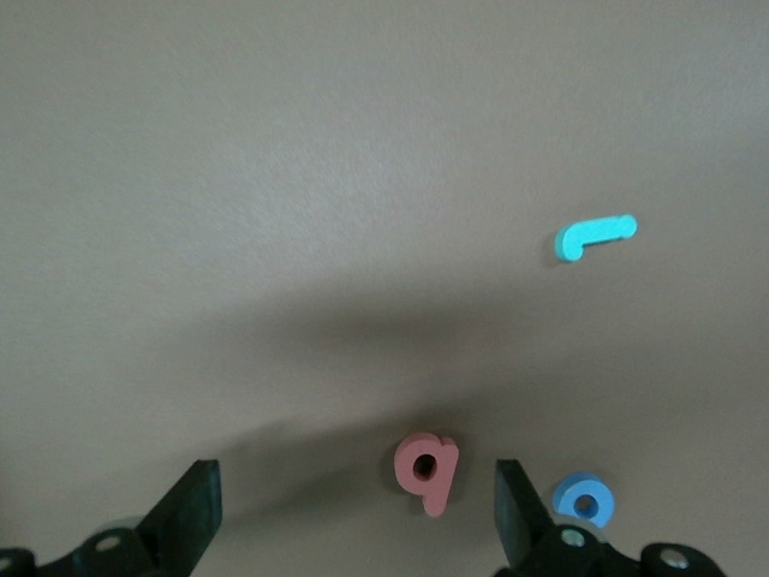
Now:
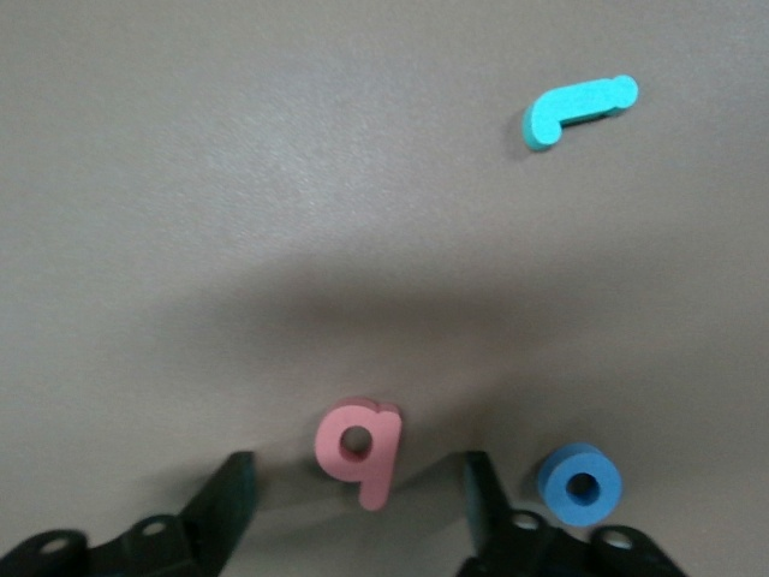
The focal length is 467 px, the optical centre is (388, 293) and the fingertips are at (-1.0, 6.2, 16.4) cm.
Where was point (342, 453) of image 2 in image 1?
[415, 473]
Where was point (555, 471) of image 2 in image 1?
[567, 492]
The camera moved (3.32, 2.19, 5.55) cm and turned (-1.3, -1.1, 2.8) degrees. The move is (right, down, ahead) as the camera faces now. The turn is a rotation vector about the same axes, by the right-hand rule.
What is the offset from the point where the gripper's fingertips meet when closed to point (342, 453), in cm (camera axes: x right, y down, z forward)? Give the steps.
In image 1: (415, 473)
Lens distortion: small
Without the rotation = (415, 473) rotated by (1.3, 1.1, -2.8) degrees = (432, 459)
Disparity in x = 432 - 342 = 90 px
Pixels from centre = 432 - 388 = 44 px
Depth = (focal length * move right - pixels from centre * move ahead) / disparity = (467 * 3.32 - 44 * 5.55) / 90 = (1550.44 - 244.2) / 90 = 1306.24 / 90 = 14.5 cm
Right of the camera = (x - centre x) * depth / focal length = (342 - 388) * 14.5 / 467 = -1.4 cm
Down from the camera = (y - centre y) * depth / focal length = (453 - 293) * 14.5 / 467 = 5.0 cm
Offset = (right, down, depth) - fingertips = (-1.4, 5.0, 14.5) - (-1.0, 6.2, 16.4) = (-0.4, -1.2, -1.9) cm
If I closed now, would that point be between the fingertips? maybe
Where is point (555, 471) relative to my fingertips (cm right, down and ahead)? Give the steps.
In image 1: (567, 492)
Lens distortion: small
Without the rotation = (567, 492) rotated by (1.3, 1.1, -2.8) degrees = (585, 472)
Disparity in x = 585 - 555 = 30 px
Pixels from centre = 585 - 388 = 197 px
Depth = (focal length * move right - pixels from centre * move ahead) / disparity = (467 * 3.32 - 197 * 5.55) / 30 = (1550.44 - 1093.35) / 30 = 457.09 / 30 = 15.2 cm
Right of the camera = (x - centre x) * depth / focal length = (555 - 388) * 15.2 / 467 = 5.4 cm
Down from the camera = (y - centre y) * depth / focal length = (471 - 293) * 15.2 / 467 = 5.8 cm
Offset = (right, down, depth) - fingertips = (5.4, 5.8, 15.2) - (-1.0, 6.2, 16.4) = (6.4, -0.4, -1.2) cm
If I closed now, would that point be between the fingertips? no
